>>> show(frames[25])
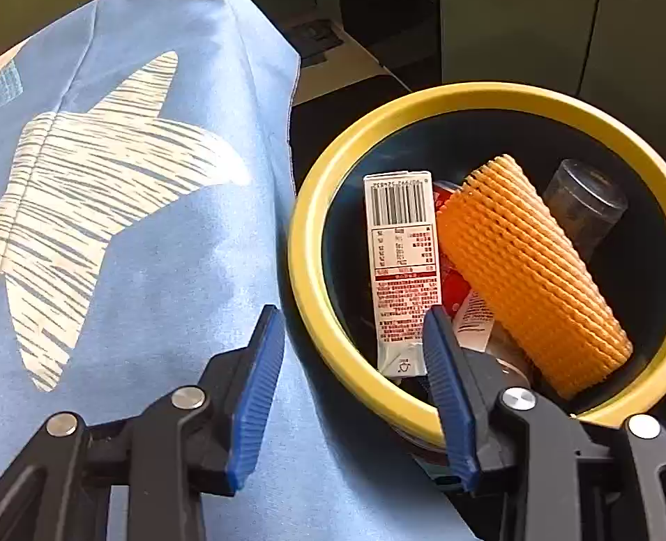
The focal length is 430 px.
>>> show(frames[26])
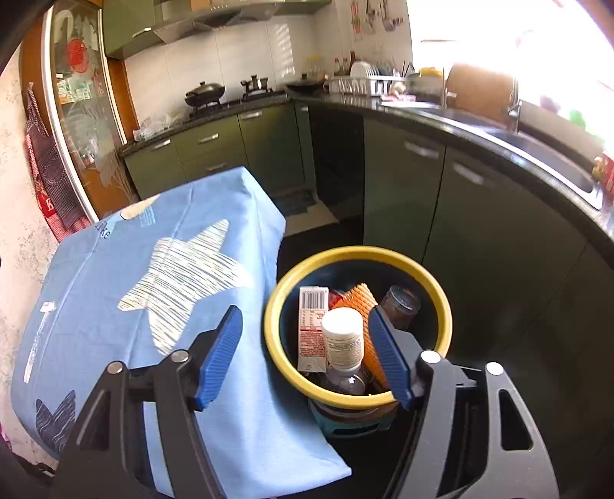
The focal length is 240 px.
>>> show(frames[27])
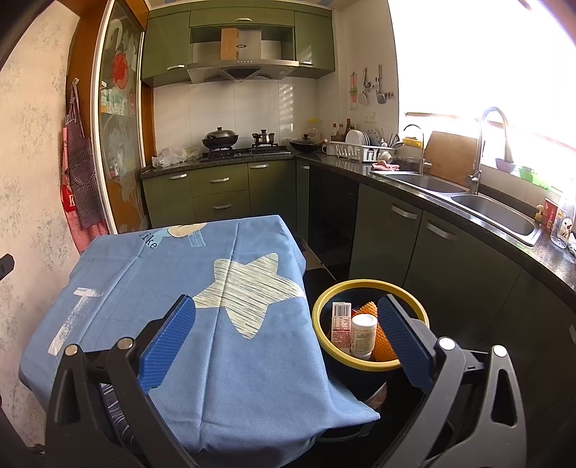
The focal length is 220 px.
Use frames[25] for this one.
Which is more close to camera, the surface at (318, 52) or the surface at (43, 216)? The surface at (43, 216).
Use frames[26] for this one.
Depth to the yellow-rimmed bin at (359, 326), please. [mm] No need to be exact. 241 millimeters.
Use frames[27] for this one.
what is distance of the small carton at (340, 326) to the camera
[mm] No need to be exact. 386 millimeters.
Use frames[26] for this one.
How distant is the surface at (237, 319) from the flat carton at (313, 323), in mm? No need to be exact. 196 millimeters.
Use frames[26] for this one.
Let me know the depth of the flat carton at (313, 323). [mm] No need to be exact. 292 millimeters.
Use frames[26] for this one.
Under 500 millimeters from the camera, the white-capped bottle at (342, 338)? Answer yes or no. Yes.
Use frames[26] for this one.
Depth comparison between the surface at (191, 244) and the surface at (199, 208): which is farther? The surface at (199, 208).
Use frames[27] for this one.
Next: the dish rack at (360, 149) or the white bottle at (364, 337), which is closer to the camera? The white bottle.
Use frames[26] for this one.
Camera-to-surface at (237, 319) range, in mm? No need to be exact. 110 millimeters.
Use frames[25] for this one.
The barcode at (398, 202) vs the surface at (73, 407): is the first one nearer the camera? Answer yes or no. No.
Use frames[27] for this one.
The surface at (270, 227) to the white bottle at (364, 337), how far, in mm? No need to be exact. 373 millimeters.
